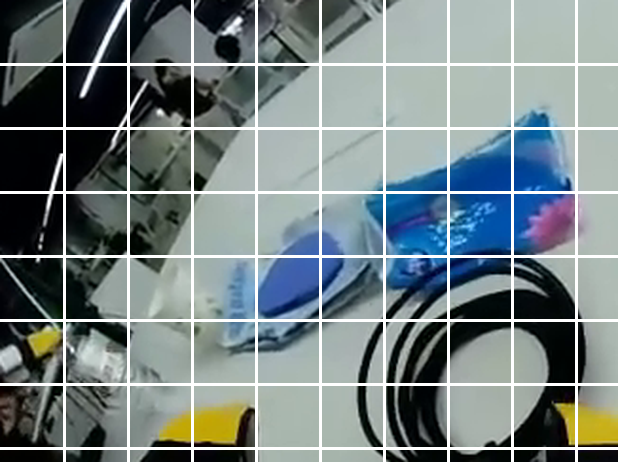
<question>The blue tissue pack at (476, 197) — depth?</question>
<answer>Estimated at 23.1 centimetres.</answer>
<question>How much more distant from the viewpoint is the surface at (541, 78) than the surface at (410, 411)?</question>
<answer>I'd say 8.6 centimetres.</answer>
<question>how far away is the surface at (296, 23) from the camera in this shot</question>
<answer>It's roughly 239.8 centimetres from the lens.</answer>
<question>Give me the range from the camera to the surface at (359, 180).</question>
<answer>Around 40.3 centimetres.</answer>
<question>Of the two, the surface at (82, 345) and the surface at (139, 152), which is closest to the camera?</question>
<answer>The surface at (82, 345) is in front.</answer>
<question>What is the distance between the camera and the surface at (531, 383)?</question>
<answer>It's 15.1 centimetres away.</answer>
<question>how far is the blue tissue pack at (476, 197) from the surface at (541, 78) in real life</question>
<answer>approx 13.9 centimetres</answer>
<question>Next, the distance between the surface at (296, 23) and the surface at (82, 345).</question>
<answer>They're about 246.8 centimetres apart.</answer>
